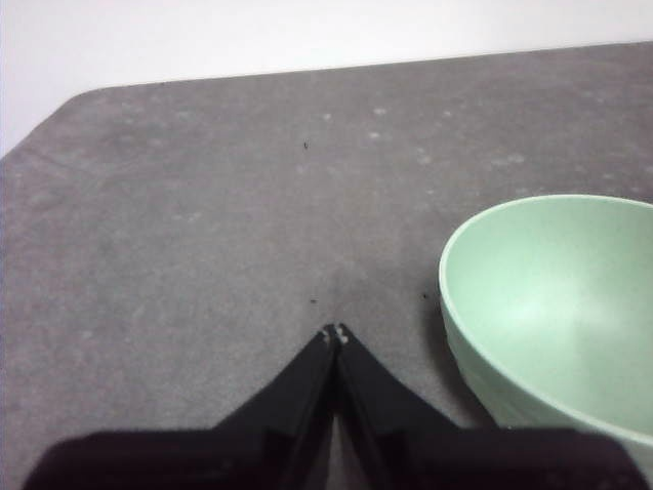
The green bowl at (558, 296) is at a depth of 263mm.
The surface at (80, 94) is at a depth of 704mm.
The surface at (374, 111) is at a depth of 563mm.
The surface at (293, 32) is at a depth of 690mm.
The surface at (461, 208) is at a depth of 379mm.
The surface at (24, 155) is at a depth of 531mm.
